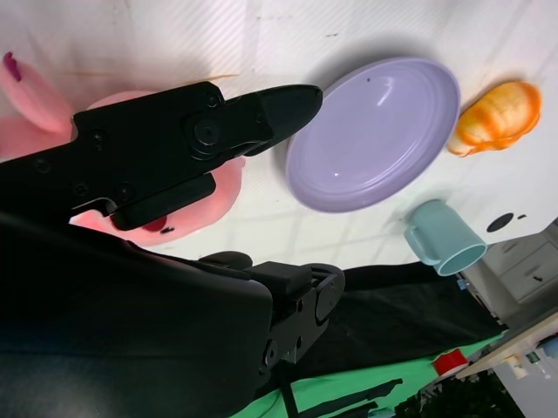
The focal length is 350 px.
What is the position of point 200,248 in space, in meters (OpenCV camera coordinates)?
(-0.101, 0.046, 0.429)

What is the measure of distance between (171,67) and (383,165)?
26.9 centimetres

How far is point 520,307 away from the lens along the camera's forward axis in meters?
1.811

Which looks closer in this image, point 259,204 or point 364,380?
point 259,204

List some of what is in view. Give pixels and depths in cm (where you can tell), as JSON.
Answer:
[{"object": "plate", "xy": [374, 131], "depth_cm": 37.6}, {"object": "doll", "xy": [221, 196]}]

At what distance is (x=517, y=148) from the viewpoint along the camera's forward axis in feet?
1.622

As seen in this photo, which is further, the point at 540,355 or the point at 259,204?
the point at 540,355

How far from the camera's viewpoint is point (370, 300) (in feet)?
2.991

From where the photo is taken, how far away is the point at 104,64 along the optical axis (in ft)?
0.789

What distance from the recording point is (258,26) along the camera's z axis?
25.8cm

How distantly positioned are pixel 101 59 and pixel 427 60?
0.861 ft

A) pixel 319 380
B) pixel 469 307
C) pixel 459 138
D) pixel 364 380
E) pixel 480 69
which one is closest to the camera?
pixel 480 69

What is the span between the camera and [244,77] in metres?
0.284

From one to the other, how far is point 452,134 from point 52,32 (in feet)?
1.322

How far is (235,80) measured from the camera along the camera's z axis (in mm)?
284

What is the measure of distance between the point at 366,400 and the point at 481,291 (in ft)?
4.229

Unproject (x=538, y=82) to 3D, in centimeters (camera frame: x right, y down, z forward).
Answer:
(30.4, -15.3, 40.2)

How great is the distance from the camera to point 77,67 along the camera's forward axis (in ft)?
0.776
